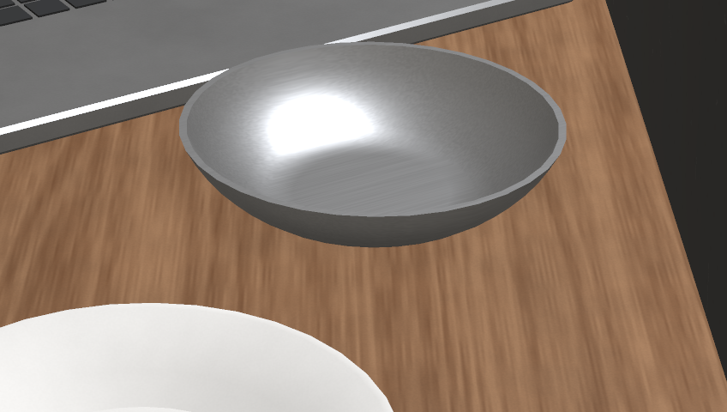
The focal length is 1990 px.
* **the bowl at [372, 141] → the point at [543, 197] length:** 0.079 m
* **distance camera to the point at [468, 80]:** 0.830 m
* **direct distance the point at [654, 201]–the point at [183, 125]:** 0.190 m
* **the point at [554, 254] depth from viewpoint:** 0.759 m
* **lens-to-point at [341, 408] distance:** 0.639 m
